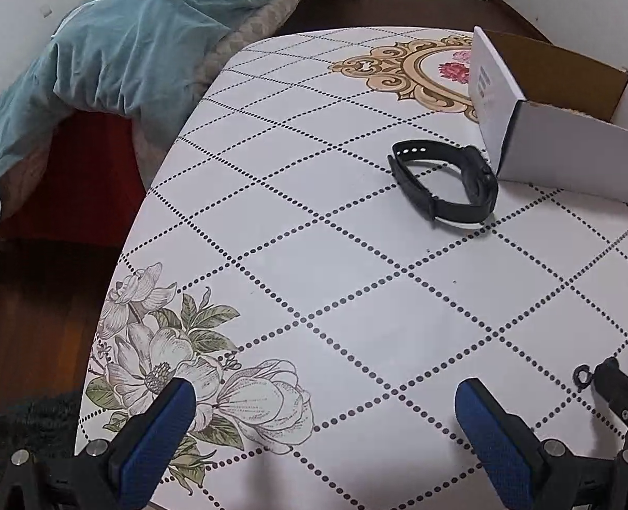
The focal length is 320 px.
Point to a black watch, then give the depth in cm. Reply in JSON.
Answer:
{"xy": [446, 185], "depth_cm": 20.0}

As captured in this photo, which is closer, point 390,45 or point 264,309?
point 264,309

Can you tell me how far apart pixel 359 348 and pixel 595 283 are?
161 millimetres

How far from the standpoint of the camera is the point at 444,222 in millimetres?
186

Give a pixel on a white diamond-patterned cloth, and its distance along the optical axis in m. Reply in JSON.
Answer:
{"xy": [347, 257], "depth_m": 0.187}

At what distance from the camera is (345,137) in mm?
239

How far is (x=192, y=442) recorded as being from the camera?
149mm

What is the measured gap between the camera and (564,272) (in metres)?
0.153

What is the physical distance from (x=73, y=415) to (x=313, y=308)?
21.7cm

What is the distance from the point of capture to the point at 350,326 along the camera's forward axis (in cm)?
16.7

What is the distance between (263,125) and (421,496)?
297 millimetres

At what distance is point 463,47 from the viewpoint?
298mm

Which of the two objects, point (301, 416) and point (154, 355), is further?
point (154, 355)

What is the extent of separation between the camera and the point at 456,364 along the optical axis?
145 millimetres

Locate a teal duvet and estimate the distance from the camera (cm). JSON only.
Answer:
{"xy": [114, 55], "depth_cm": 25.3}

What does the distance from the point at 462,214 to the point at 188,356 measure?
0.184 m

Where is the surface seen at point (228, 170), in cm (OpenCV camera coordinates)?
(-7.0, -7.0, 24.8)

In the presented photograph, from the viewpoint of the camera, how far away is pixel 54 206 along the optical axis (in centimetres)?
48.4

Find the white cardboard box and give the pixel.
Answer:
(580, 143)

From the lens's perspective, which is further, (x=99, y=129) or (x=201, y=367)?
(x=99, y=129)

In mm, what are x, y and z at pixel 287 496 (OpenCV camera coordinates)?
(-15, 122, 128)
